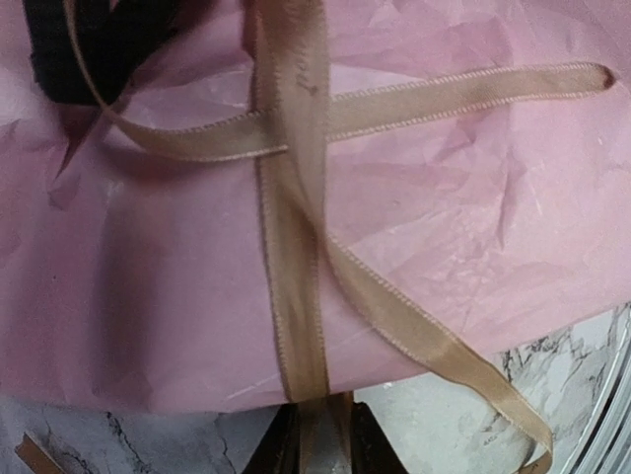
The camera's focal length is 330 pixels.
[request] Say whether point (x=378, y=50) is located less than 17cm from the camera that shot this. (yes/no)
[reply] yes
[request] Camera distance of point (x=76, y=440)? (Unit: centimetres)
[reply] approximately 8.9cm
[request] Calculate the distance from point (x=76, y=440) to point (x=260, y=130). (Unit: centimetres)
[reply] approximately 13.2cm
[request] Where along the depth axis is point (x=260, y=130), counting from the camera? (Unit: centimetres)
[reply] approximately 6.8cm
